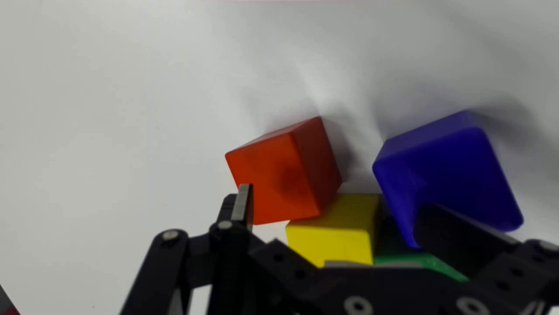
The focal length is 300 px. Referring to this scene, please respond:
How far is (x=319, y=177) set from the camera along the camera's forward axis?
0.18 m

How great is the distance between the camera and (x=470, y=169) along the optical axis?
0.13 meters

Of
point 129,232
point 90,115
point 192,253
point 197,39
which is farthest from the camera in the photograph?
point 129,232

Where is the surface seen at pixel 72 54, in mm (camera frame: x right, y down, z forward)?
(-203, -102, 299)

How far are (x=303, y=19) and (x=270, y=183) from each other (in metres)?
0.11

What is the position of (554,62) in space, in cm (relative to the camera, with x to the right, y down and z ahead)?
(13.5, -4.6, 14.5)

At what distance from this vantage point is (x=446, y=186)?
0.14 m

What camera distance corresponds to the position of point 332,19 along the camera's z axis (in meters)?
0.18

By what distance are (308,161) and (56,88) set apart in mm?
311

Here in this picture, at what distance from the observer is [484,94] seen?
160 mm

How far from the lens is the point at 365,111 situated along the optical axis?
0.19 metres

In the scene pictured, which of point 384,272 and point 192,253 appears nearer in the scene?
point 384,272

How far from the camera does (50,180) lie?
394mm

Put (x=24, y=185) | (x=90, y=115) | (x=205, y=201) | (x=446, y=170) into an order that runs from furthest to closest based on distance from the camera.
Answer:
(x=24, y=185), (x=90, y=115), (x=205, y=201), (x=446, y=170)

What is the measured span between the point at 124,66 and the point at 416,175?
259mm

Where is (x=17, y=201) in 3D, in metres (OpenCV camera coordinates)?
(-0.392, 0.068, 0.456)

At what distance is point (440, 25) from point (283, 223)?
171 millimetres

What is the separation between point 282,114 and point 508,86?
5.14 inches

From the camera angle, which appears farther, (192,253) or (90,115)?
(90,115)

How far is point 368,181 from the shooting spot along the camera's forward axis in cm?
20.3

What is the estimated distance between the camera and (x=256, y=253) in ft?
0.31
